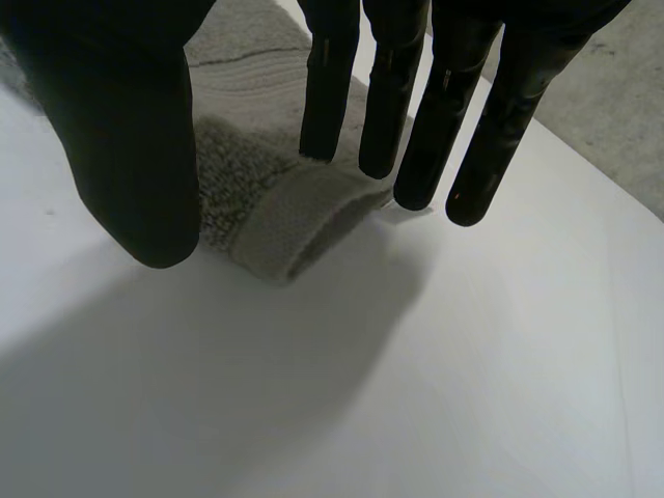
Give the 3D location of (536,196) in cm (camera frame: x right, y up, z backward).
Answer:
(22.8, 5.4, -44.5)

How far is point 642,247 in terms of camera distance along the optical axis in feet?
1.584

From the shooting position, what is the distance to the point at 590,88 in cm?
53.1

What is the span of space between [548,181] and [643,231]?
15.4cm

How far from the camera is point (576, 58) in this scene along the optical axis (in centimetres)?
52.5

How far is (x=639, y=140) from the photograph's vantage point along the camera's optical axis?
0.530 metres

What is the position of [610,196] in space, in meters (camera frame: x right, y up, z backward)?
(0.367, 0.064, -0.526)

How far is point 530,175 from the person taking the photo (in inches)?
18.32

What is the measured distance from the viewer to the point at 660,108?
0.506 m

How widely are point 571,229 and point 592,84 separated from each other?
0.229m

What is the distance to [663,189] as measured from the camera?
540 mm

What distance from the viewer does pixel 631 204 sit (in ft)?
1.778

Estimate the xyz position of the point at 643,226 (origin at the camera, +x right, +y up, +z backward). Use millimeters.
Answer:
(403, 24, -517)

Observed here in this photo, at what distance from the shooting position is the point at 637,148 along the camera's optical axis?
53.5cm

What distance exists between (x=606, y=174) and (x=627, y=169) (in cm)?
2.4
